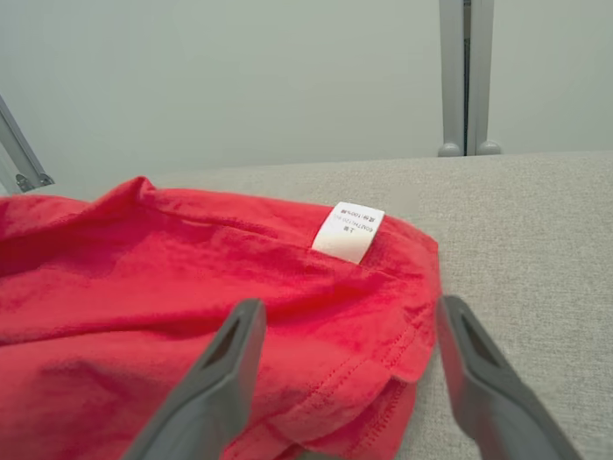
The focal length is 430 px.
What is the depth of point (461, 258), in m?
0.28
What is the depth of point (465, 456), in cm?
18.0
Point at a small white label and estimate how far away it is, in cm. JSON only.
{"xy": [348, 231], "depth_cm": 22.1}
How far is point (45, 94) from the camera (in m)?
0.92
